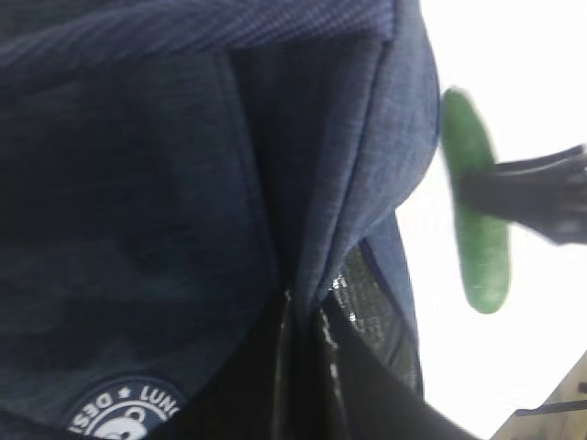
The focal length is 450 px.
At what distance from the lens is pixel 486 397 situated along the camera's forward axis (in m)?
0.458

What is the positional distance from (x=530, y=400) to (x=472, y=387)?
114mm

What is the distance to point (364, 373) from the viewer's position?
0.079 metres

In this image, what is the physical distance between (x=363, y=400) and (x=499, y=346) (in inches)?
18.06

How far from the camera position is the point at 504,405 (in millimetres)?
476

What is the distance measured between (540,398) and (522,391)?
0.138 ft

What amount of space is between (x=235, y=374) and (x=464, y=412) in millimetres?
432

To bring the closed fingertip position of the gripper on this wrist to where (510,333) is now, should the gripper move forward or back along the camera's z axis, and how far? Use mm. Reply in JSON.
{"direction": "forward", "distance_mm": 361}

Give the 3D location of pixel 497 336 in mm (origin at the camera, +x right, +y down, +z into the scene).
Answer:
(209, 136, 467)

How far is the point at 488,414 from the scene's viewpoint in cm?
45.9

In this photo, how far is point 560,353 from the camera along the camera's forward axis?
0.545 m

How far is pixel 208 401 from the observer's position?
0.070 metres

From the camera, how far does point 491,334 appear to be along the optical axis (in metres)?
0.461

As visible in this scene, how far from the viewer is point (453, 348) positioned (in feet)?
1.398

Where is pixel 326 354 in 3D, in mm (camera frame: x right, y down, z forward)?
(7, 30, 90)

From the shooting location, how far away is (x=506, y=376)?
47.8cm

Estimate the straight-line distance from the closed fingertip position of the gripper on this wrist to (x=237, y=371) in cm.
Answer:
4.2

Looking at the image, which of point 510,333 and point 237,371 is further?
point 510,333

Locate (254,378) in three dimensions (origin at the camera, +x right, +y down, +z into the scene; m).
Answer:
(-0.007, 0.030, 0.078)
